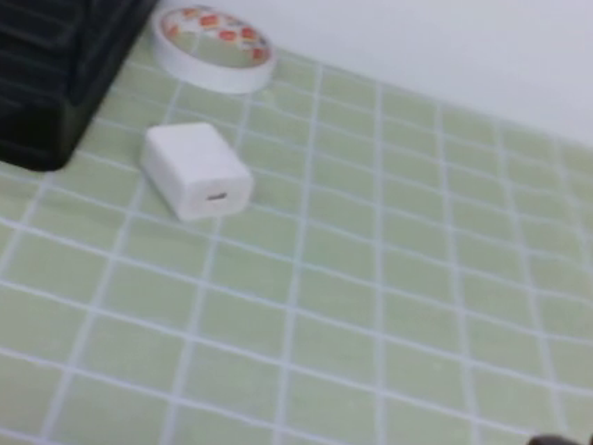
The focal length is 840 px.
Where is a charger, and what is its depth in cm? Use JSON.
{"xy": [196, 170], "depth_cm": 48.3}
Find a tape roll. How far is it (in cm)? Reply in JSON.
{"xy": [212, 45], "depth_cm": 66.1}
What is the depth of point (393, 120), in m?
0.656
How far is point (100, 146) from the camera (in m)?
0.522
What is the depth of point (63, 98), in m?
0.471
